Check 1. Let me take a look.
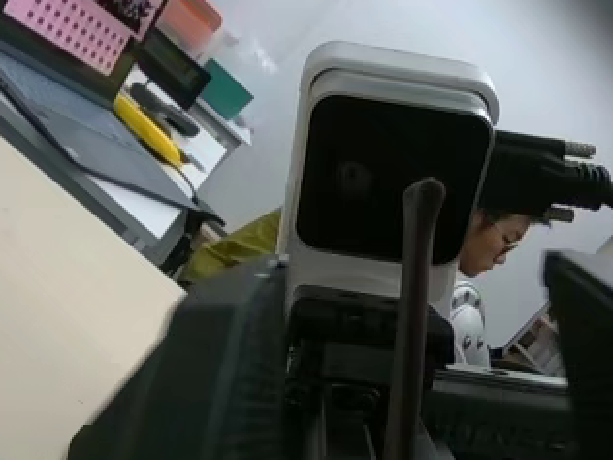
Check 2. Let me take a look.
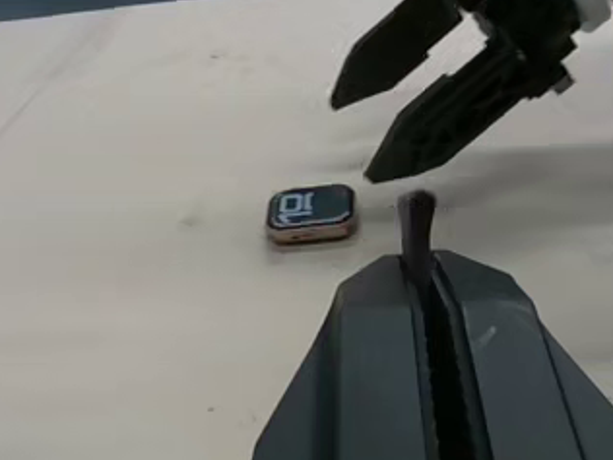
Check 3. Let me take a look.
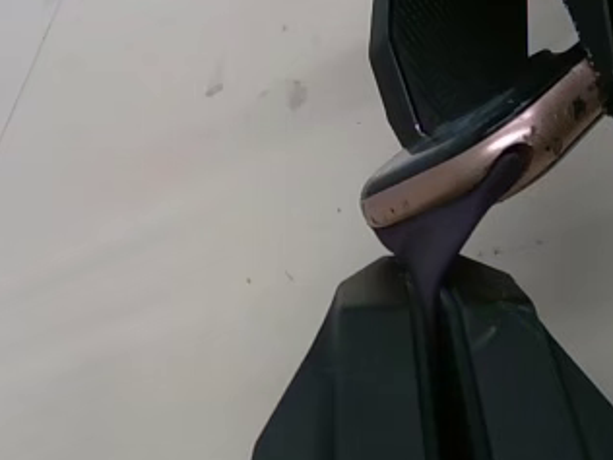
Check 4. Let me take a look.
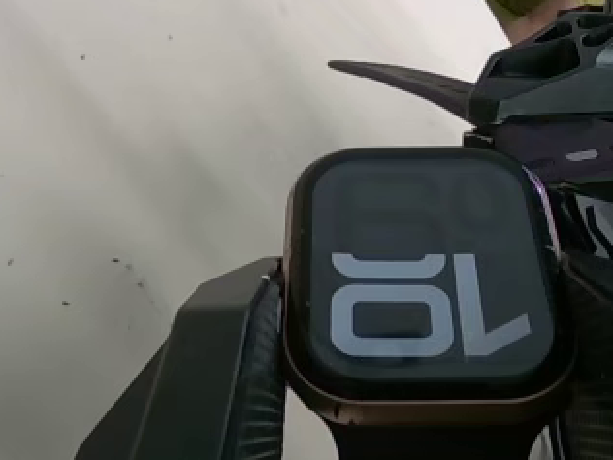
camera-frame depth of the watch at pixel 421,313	89 mm
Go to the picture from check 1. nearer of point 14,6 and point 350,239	point 350,239
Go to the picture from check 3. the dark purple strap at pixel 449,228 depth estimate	85 mm
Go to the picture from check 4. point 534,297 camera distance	89 mm
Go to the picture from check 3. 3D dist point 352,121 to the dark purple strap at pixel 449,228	194 mm
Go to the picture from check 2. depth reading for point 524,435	64 mm
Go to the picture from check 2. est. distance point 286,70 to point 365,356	444 mm
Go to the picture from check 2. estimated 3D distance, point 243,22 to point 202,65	82 mm
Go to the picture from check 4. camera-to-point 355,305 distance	91 mm
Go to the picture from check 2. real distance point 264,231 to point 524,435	283 mm
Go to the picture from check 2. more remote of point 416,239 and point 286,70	point 286,70
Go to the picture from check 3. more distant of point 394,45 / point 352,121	point 352,121
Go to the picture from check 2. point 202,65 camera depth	528 mm
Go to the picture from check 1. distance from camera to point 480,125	170 mm
